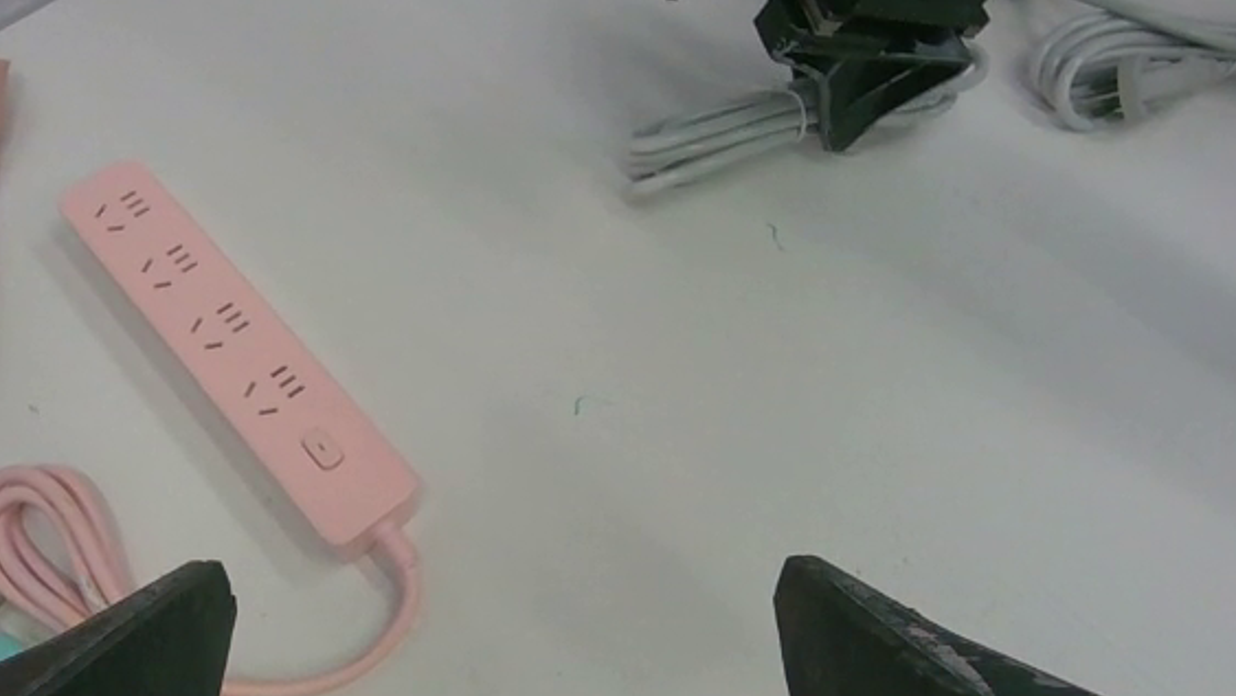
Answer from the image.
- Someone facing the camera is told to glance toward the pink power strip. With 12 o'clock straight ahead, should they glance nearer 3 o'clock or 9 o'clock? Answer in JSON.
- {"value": "3 o'clock"}
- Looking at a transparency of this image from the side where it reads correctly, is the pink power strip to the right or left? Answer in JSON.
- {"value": "left"}
